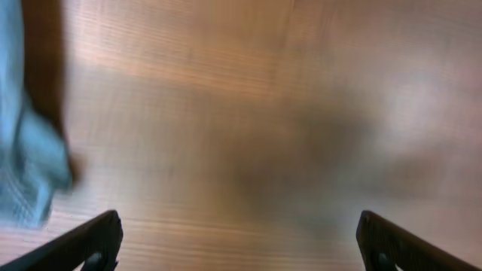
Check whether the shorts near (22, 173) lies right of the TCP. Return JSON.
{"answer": false}
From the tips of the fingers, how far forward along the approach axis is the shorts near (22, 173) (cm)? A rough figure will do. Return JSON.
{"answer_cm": 8}
